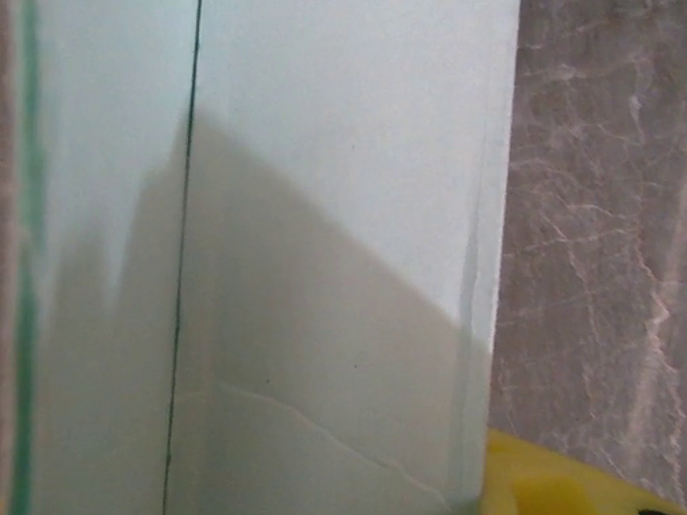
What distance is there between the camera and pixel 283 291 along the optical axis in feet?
0.210

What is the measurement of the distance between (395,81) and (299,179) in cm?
1.7

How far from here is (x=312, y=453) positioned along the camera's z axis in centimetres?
6.4

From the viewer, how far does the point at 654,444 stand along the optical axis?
0.160 meters

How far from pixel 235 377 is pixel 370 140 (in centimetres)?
3.3

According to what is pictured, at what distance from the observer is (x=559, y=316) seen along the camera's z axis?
16.2 cm

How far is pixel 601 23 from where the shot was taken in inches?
6.40

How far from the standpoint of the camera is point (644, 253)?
16.1cm

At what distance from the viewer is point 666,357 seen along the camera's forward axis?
0.160m

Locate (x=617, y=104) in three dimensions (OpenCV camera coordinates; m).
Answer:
(0.081, -0.046, 0.162)

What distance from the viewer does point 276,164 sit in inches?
2.51

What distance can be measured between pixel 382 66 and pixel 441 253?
24 mm

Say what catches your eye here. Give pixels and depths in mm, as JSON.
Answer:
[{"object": "paper box", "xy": [328, 201], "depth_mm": 64}]

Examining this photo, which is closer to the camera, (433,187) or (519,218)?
(433,187)

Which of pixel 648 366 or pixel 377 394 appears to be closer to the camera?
pixel 377 394

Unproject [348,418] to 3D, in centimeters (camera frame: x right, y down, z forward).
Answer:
(0.1, 2.0, 6.4)
